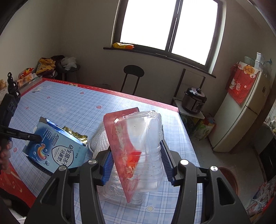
How much distance separates the camera from the red printed backing at (137, 153)? Measure in centimeters. A rough figure will do.
10
At what distance from the camera does the black stool at (133, 72) appear? Measure in centimeters. A rough figure will do.
110
How much distance separates the camera from the table at (72, 105)? Measure in centimeters. A rough figure will do.
45
